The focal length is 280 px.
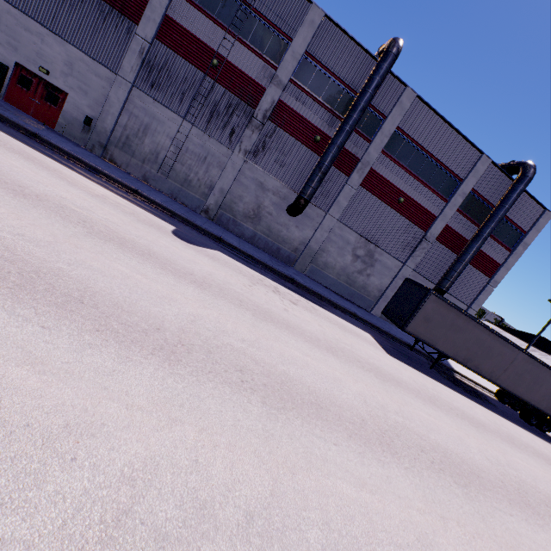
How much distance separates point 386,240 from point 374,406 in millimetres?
17224

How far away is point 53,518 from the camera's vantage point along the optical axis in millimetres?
2162

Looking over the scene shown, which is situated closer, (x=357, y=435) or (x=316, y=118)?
(x=357, y=435)

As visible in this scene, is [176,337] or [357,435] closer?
[176,337]

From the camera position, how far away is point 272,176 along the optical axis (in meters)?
19.7

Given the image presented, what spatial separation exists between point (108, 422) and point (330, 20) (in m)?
23.5

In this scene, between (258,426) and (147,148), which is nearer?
(258,426)

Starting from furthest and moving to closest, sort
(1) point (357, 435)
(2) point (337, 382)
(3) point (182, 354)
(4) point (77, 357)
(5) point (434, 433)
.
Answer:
(5) point (434, 433) → (2) point (337, 382) → (1) point (357, 435) → (3) point (182, 354) → (4) point (77, 357)

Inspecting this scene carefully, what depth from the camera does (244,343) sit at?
256 inches

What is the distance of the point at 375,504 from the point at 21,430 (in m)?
4.71

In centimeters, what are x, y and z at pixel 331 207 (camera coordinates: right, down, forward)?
(423, -513, 2066)

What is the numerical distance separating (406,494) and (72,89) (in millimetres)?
24366

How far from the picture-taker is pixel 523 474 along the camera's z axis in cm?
911

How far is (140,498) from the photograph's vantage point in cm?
260

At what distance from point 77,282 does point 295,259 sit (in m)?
17.5

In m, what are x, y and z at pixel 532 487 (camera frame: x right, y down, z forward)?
(7.96, 6.57, 8.53)

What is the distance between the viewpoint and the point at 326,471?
4266 millimetres

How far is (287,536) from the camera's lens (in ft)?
9.98

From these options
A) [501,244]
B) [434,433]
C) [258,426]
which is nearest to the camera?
[258,426]

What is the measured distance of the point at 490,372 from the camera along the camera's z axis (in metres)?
17.3

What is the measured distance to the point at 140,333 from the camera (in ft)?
15.6

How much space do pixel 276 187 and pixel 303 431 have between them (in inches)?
697

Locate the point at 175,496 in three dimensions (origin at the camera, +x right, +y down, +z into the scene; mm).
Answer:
(-1013, 2229, 2781)
